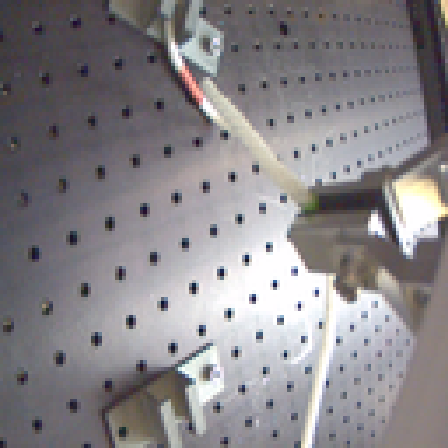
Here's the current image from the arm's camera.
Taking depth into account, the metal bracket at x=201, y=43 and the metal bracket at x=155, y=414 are 19.6cm apart.
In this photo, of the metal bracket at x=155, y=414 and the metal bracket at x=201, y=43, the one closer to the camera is the metal bracket at x=155, y=414.
